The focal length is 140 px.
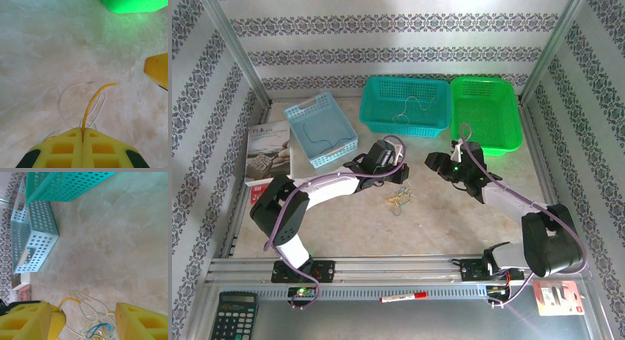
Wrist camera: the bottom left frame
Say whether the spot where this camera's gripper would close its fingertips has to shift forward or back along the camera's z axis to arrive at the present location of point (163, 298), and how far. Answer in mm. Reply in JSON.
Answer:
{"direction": "forward", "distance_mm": 72}

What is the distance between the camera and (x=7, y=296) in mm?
697

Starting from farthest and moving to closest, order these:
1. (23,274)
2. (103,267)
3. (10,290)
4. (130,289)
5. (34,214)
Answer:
(10,290)
(23,274)
(34,214)
(103,267)
(130,289)

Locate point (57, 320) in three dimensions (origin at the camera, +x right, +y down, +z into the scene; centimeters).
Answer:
(-2.9, 7.0, 14.8)

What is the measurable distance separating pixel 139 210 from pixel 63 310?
0.914ft

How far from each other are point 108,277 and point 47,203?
36.2cm

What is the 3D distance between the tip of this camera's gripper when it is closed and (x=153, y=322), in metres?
0.043

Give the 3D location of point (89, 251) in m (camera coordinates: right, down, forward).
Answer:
(0.012, -0.010, 0.285)

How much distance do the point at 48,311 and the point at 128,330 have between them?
1.91 inches

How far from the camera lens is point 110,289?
23.1 cm

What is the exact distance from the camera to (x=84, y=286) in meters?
0.287

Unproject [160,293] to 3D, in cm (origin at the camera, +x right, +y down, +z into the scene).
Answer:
(9.4, 4.6, 16.9)

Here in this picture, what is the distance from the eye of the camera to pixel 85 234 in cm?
30.3

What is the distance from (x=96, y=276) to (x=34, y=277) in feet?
1.128

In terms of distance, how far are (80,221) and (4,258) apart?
0.575 m

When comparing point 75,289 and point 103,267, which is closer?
point 103,267

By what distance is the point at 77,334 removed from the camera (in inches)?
11.36

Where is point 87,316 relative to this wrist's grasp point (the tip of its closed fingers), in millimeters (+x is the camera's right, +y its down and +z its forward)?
(7, 83, 176)

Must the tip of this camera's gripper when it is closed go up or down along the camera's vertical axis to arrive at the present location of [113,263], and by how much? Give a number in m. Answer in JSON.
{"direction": "up", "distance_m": 0.023}

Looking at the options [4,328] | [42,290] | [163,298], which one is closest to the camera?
[4,328]

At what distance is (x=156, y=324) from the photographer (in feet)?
0.229

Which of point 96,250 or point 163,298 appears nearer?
point 163,298

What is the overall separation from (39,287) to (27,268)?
78 millimetres

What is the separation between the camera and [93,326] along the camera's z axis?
0.831 ft

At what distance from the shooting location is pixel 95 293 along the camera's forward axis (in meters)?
0.260

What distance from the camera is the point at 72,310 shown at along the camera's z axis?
310 millimetres

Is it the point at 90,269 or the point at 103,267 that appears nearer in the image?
the point at 103,267
